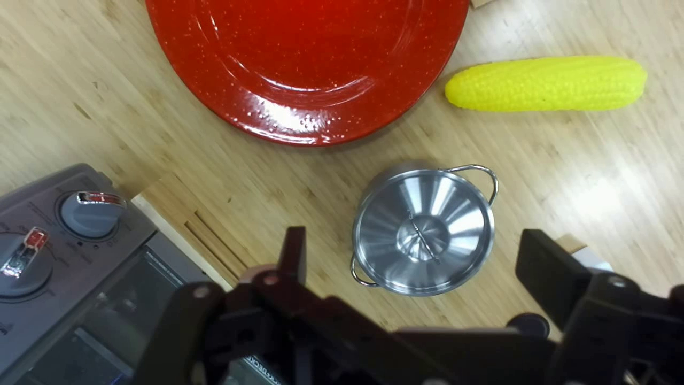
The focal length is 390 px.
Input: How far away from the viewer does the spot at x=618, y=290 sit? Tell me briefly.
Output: Seen from the camera, the spot at x=618, y=290 lies at a depth of 11.2cm.
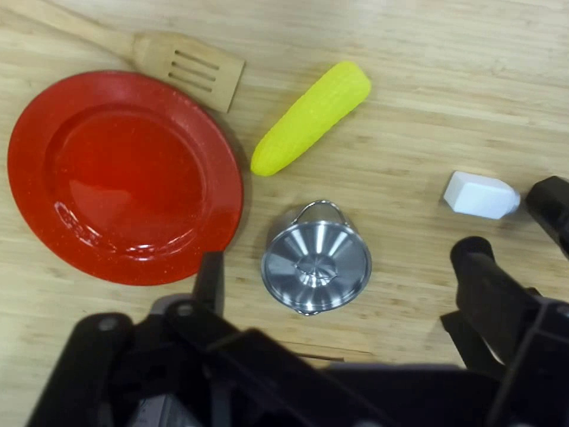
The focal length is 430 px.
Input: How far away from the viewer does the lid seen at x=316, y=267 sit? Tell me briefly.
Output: Seen from the camera, the lid seen at x=316, y=267 lies at a depth of 47.8cm.
